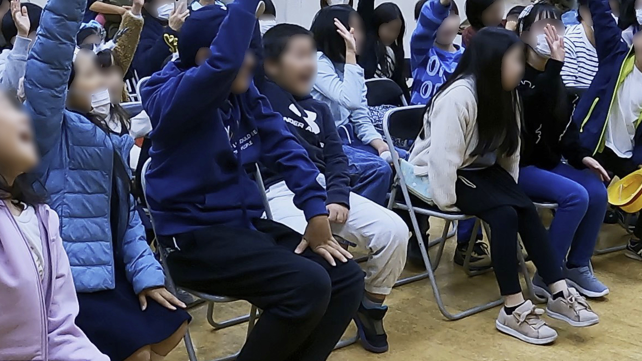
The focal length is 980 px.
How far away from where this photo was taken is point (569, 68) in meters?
5.01

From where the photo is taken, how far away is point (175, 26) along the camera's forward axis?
487 cm

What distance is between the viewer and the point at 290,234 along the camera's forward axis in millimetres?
3027

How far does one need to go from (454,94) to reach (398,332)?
91 centimetres

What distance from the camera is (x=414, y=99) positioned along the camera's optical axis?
4.80 m

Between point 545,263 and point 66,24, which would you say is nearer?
point 66,24

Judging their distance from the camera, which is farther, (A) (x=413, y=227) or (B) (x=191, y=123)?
(A) (x=413, y=227)

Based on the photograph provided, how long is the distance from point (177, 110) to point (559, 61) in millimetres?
1894

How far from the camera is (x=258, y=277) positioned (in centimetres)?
272

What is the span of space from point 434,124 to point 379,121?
79cm

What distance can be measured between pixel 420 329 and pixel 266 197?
37.3 inches

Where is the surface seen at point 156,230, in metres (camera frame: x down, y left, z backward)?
(0.14, 0.48, -2.84)

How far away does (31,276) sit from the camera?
1.87m

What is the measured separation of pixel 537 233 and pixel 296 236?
3.78 ft

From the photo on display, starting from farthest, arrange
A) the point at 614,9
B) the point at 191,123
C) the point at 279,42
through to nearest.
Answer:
the point at 614,9 → the point at 279,42 → the point at 191,123

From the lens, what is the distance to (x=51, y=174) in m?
2.42

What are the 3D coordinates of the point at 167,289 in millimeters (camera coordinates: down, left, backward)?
(293, 414, -2628)

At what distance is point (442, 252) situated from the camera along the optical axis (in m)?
4.55

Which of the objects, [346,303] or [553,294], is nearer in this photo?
[346,303]

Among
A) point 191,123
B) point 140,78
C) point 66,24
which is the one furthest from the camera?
point 140,78

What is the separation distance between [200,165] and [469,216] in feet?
4.35

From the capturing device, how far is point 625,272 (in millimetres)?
4470

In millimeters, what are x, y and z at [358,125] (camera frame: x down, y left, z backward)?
(-238, -163, -4252)
